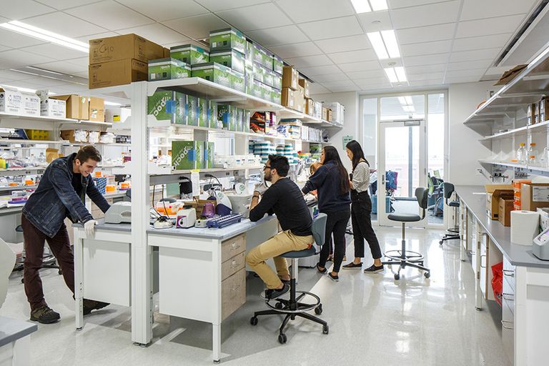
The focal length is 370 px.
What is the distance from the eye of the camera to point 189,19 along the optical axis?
150 inches

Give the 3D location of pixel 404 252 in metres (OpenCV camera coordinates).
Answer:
(1.67, 0.89, 4.80)

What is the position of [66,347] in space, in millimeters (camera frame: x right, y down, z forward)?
(-1566, 1242, 2822)

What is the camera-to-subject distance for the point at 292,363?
2613 mm

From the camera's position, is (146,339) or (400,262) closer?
(146,339)

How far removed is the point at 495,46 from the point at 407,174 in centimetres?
427

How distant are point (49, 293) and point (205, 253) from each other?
230 cm

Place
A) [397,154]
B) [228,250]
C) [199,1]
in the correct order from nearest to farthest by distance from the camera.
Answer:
[228,250]
[199,1]
[397,154]

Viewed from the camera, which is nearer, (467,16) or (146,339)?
(146,339)

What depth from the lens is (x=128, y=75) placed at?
3.00 metres

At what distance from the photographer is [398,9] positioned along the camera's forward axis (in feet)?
11.7

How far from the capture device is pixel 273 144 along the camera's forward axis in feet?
17.8

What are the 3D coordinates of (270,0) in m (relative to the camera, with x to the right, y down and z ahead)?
(-0.04, -1.64, 3.35)

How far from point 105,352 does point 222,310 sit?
929mm

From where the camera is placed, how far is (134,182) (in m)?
2.92

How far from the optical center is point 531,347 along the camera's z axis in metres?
2.01

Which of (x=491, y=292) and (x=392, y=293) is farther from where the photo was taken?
(x=392, y=293)

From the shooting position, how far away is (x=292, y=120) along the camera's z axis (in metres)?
5.81

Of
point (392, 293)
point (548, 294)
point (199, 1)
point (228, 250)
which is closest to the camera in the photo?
point (548, 294)

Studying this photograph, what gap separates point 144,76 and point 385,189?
19.8 feet

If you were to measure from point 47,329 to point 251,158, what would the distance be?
8.08 ft

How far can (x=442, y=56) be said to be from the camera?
204 inches

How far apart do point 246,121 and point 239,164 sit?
0.54 m
